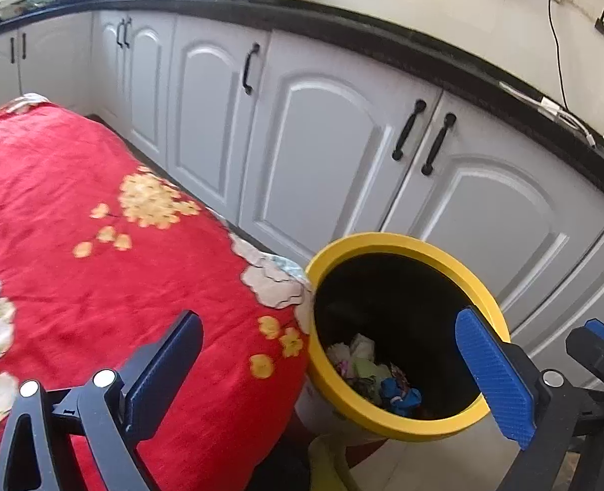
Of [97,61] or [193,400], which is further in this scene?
[97,61]

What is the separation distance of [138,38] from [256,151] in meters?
0.720

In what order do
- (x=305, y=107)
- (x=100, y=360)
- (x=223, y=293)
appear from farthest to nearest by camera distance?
(x=305, y=107), (x=223, y=293), (x=100, y=360)

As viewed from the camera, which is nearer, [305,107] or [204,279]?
[204,279]

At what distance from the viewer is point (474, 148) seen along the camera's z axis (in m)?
0.457

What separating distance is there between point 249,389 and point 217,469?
0.197 feet

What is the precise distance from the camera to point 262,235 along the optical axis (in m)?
0.916

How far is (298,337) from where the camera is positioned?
0.239 m

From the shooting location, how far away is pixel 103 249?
22.9cm

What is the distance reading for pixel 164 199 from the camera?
271 mm

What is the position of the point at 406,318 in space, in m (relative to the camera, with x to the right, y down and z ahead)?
(0.166, 0.118, 0.468)

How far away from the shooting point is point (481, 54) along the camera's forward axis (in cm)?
74.3

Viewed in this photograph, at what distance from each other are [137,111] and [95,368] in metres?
1.200

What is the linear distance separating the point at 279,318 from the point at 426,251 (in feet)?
0.872

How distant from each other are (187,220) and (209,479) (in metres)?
0.208

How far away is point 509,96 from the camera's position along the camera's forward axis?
359 millimetres

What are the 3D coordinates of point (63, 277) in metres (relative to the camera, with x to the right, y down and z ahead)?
(-0.197, 0.028, 0.199)

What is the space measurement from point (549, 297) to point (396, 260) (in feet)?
1.274

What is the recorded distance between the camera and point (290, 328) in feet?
0.771

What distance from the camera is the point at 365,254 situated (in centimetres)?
40.5

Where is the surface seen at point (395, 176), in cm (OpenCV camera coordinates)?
(18.3, -13.5, 57.8)

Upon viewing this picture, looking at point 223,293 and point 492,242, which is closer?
point 223,293

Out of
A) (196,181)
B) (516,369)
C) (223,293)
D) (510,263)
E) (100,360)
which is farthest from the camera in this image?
(196,181)
